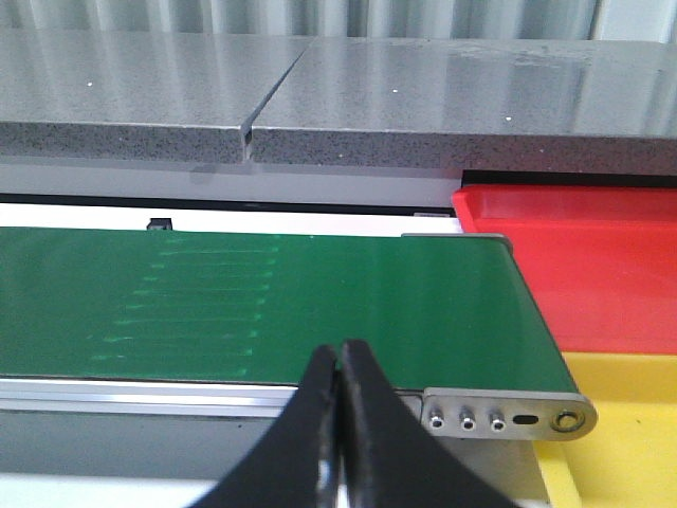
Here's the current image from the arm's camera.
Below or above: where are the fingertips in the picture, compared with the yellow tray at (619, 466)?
above
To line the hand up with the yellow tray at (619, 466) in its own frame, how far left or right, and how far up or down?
right 6.0 inches, then down 5.8 inches
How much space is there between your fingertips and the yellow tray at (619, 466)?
around 9.8 inches
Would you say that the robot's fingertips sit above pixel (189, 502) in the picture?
yes
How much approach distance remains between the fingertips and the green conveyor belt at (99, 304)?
around 6.9 inches
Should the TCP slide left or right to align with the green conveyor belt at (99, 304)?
left
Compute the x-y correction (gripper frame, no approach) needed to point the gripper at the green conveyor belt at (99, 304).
left 5.6 inches, then down 2.8 inches
